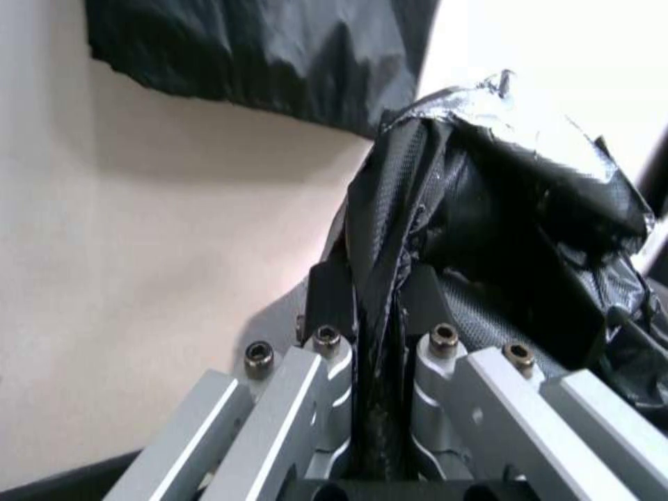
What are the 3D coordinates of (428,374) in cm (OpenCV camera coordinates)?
(2.6, 2.4, 9.1)

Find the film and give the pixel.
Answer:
[378, 335]

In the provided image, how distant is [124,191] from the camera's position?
284 millimetres

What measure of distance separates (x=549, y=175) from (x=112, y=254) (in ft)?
1.07

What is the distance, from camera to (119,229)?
0.29 metres

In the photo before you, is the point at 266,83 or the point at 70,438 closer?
the point at 266,83

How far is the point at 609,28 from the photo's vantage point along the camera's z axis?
572mm

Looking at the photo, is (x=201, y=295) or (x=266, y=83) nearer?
(x=266, y=83)

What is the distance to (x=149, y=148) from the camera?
282 millimetres

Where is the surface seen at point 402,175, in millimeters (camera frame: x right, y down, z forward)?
(25, -21, 120)

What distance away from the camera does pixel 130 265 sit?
310mm

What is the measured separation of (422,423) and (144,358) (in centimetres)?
34.4

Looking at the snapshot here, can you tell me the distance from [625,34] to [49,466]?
98.3cm

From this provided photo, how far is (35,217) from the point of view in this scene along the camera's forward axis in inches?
10.08

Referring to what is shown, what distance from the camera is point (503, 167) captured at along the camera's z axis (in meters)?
0.14

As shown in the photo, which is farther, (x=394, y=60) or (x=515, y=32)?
(x=515, y=32)

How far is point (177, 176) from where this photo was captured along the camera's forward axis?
30.2cm

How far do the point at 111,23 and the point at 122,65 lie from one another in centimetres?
1.9
